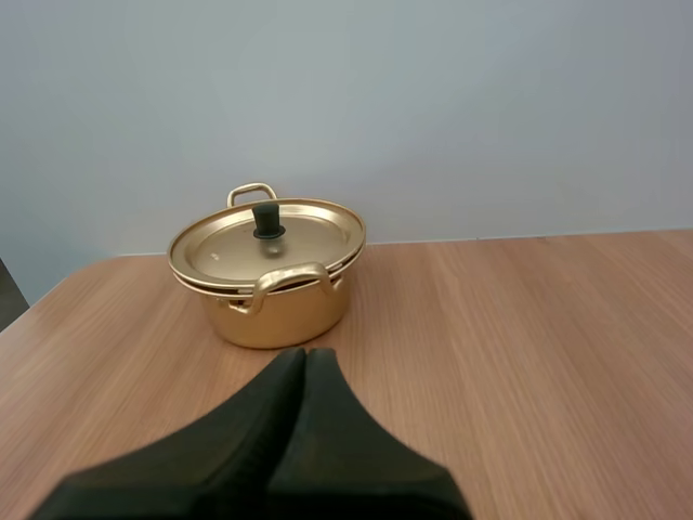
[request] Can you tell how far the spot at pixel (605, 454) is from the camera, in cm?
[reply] Around 24.5 cm.
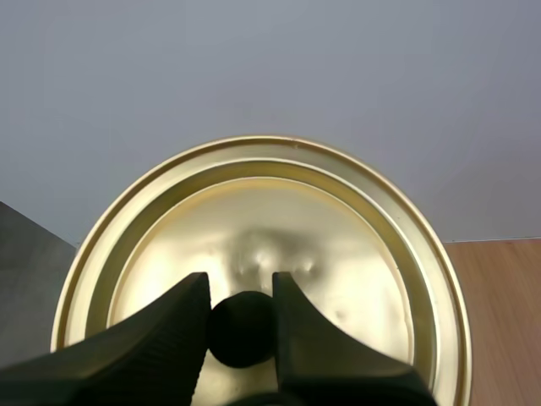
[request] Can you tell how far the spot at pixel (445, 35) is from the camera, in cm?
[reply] Around 23.2 cm.
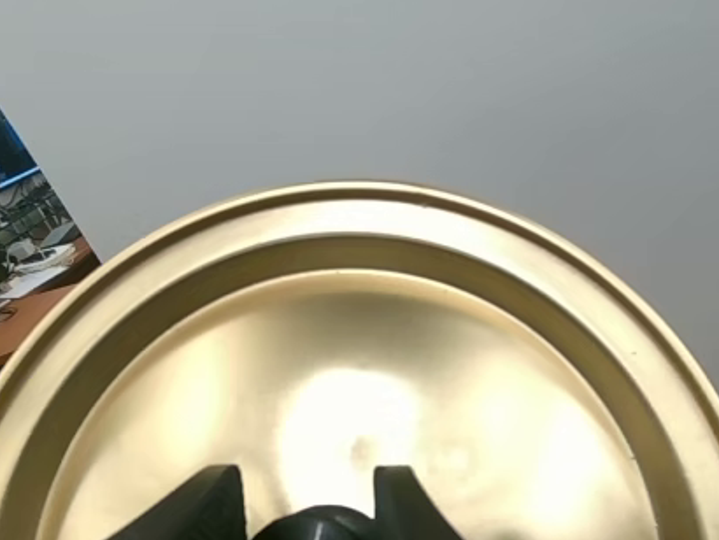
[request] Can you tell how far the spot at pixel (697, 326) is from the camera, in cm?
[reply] Around 52.9 cm.
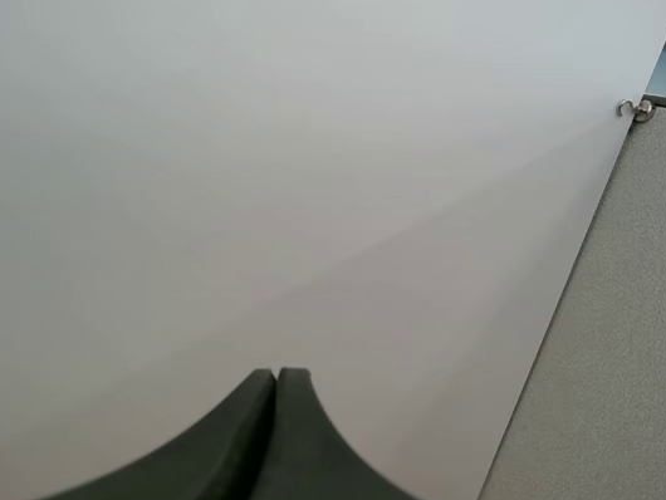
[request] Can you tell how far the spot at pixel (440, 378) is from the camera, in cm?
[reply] Around 56.8 cm.
